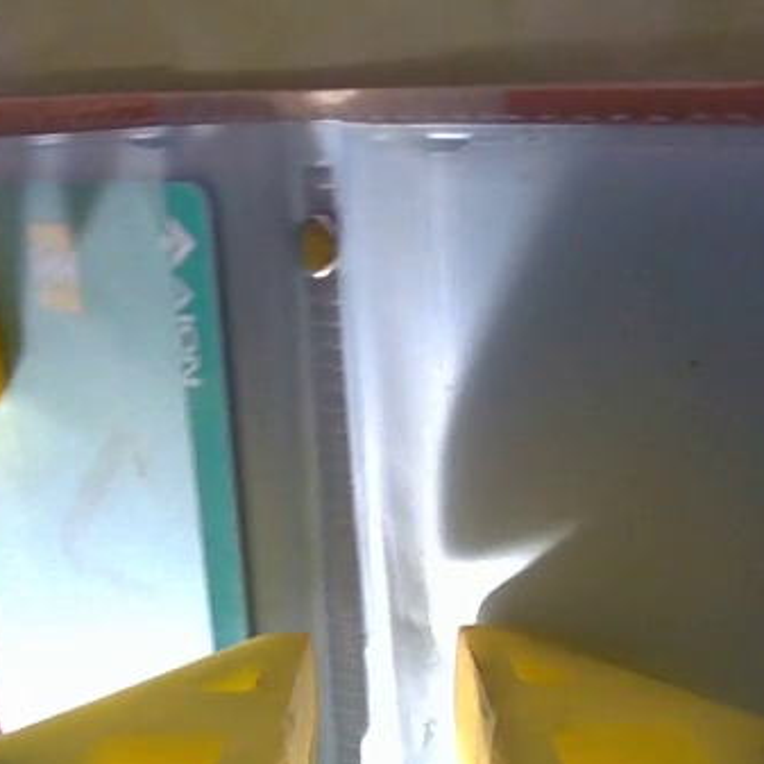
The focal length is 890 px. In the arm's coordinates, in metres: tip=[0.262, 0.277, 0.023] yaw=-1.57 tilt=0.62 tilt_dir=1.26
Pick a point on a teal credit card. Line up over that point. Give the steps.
Teal credit card: at (96, 477)
Spot straight below the gripper: (422, 638)
Error right in the picture ≈ -0.044 m
Error up in the picture ≈ 0.013 m
Picture right, in the arm's axes = (cos(yaw), sin(yaw)) = (cos(-1.57), sin(-1.57)) = (0.001, -1.000)
Picture up, in the arm's axes = (-sin(yaw), cos(yaw)) = (1.000, 0.001)
Move = error right · picture right + error up · picture up = -0.044 · (0.001, -1.000) + 0.013 · (1.000, 0.001) = (0.013, 0.044) m
Goal = tip + move = (0.262, 0.277) + (0.013, 0.044) = (0.275, 0.321) m
Distance to move = √(0.013² + 0.044²) = 0.046 m
Lined up already (within 0.02 m)? 0.046 ≥ 0.02, so no
